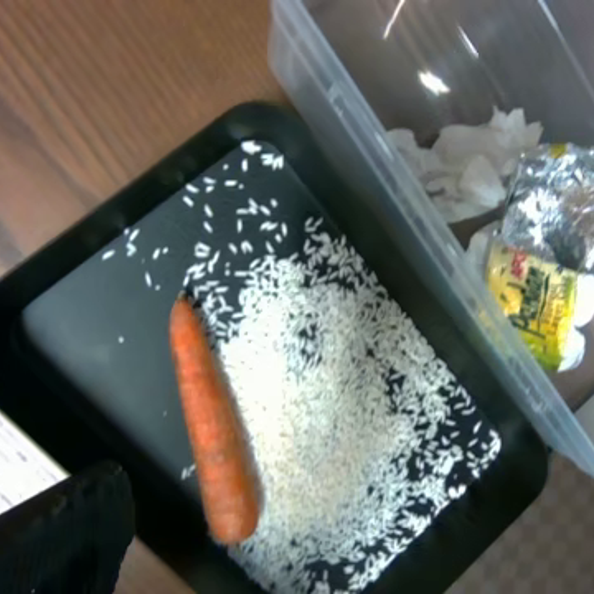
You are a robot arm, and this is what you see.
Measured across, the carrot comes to 1.0 inches.
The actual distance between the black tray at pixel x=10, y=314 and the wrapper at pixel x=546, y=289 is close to 11.0 inches.
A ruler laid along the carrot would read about 5.1 inches.
